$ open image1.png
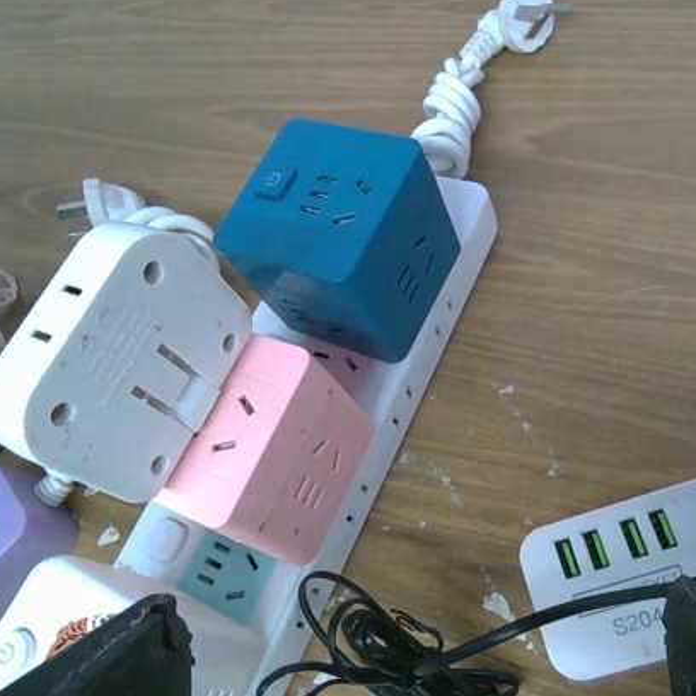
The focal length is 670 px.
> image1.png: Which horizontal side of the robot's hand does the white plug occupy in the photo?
left
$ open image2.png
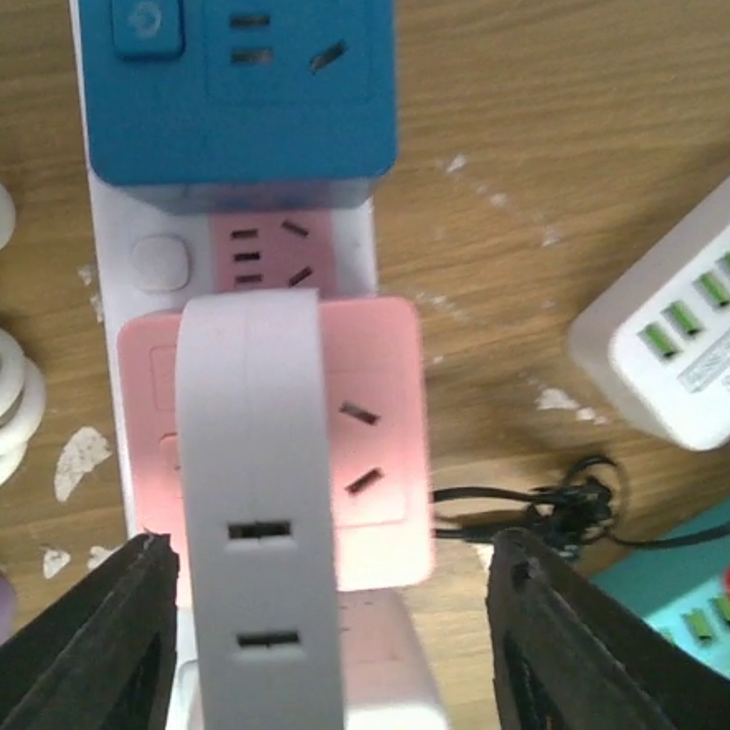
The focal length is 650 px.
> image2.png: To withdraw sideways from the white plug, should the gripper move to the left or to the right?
left
